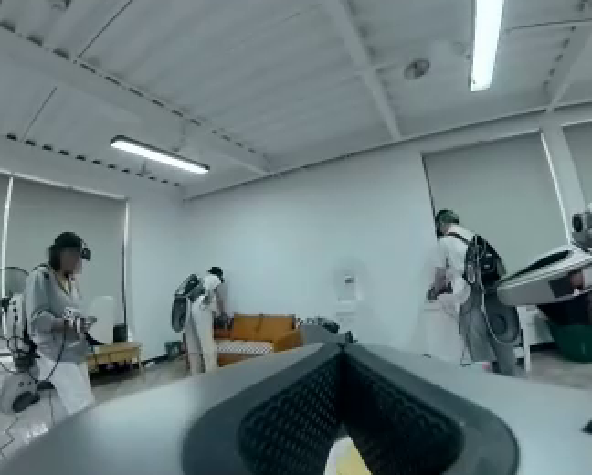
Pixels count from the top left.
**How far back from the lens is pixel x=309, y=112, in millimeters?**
2933

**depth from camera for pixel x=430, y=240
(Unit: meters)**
3.182

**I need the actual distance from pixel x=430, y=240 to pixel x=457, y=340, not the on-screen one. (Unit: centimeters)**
126.1

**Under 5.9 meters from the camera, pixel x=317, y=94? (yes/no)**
Yes

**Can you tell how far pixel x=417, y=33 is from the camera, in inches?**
67.1

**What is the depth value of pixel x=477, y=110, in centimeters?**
268.7

